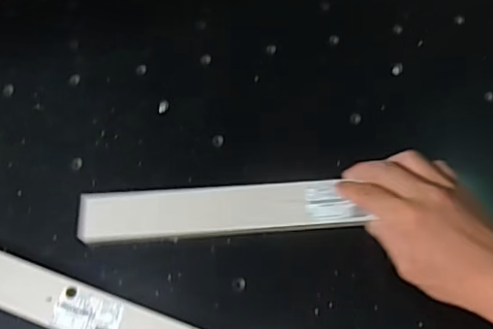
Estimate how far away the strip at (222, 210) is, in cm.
50.9
